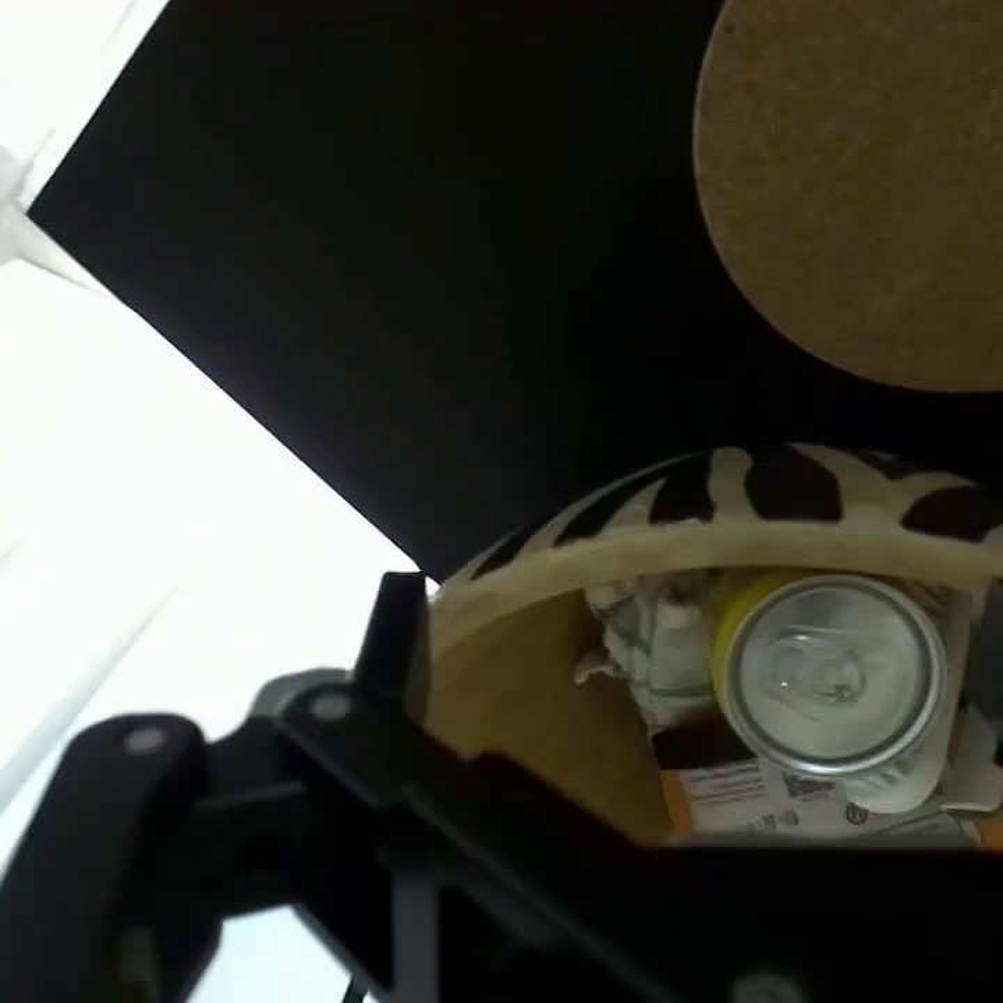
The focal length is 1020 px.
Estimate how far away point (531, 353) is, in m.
0.404
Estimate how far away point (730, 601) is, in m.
0.270
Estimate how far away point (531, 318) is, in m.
0.395
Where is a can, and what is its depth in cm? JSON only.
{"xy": [826, 645], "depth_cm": 25.3}
